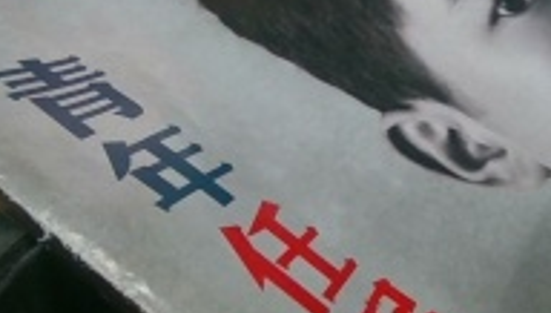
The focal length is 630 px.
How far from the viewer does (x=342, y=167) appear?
0.318ft

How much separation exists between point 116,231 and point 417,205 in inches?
1.80

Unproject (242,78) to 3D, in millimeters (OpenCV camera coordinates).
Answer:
(-5, -13, 105)

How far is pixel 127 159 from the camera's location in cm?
8.5

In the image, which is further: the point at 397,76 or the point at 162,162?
the point at 397,76

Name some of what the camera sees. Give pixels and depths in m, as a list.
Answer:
- magazine (360, 156): 0.099 m

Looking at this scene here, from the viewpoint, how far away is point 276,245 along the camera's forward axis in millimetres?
83

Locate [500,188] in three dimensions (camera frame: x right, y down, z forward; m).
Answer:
(0.037, 0.005, 0.100)

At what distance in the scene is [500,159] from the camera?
0.103 metres

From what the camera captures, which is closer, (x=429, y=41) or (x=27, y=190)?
(x=27, y=190)

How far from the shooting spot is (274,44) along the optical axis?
0.111m

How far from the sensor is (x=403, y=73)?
11.1 cm

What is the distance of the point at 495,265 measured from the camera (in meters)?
0.091

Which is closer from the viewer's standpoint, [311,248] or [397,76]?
[311,248]

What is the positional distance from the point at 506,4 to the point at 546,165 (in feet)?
0.134

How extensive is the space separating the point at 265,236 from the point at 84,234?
2.3 cm

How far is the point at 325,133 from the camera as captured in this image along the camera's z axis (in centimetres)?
10.1

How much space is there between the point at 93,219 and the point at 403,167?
0.049 meters
